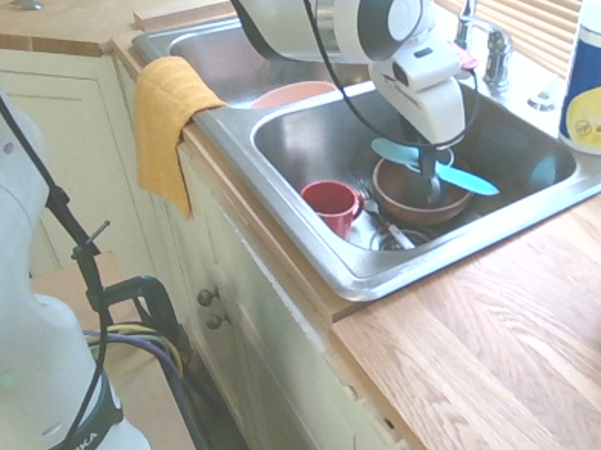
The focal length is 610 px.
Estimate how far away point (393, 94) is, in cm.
77.9
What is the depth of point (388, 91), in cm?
79.2
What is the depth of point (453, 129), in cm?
69.0
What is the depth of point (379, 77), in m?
0.806
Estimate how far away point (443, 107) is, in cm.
67.5
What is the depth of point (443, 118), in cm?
68.0
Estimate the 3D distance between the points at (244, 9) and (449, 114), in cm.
24.5
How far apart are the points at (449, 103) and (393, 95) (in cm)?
12.4
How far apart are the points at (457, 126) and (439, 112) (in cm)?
3.1
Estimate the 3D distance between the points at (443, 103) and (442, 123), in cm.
2.3
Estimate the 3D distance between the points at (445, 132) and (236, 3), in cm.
26.2
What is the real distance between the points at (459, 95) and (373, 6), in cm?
15.9
